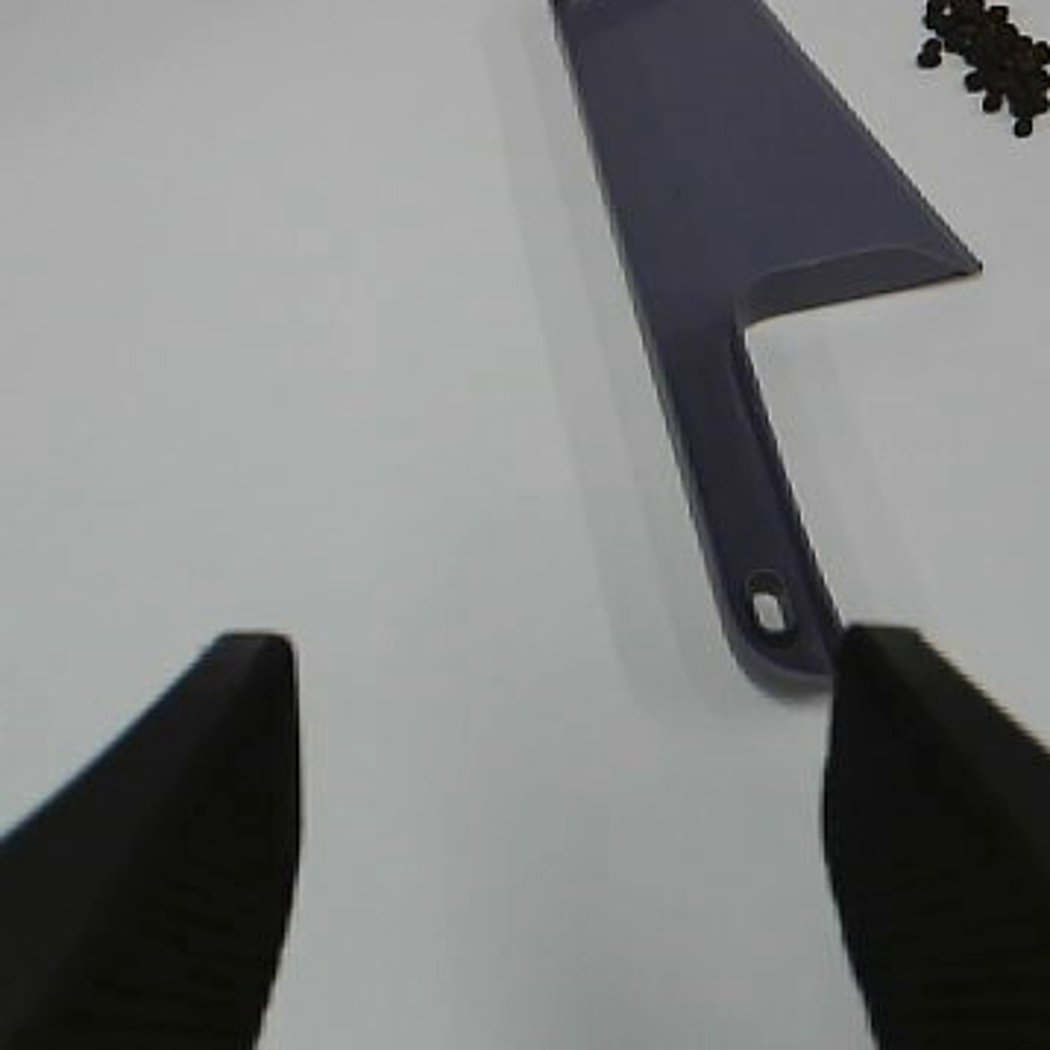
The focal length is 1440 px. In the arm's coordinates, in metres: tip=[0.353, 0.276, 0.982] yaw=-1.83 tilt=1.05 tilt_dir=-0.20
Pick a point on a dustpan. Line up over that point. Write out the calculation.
Dustpan: at (728, 183)
Going straight down, the gripper lands: below the image
Offset right in the image ≈ 0.044 m
Offset up in the image ≈ 0.333 m
Image right, in the arm's axes = (cos(yaw), sin(yaw)) = (cos(-1.83), sin(-1.83)) = (-0.256, -0.967)
Image up, in the arm's axes = (-sin(yaw), cos(yaw)) = (0.967, -0.256)
Move = offset right × image right + offset up × image up = 0.044 × (-0.256, -0.967) + 0.333 × (0.967, -0.256) = (0.311, -0.128) m
New position = tip + move = (0.353, 0.276) + (0.311, -0.128) = (0.664, 0.148) m
Distance to move = √(0.311² + (-0.128)²) = 0.336 m
Lined up to begin with (within 0.02 m)? 0.336 ≥ 0.02, so no
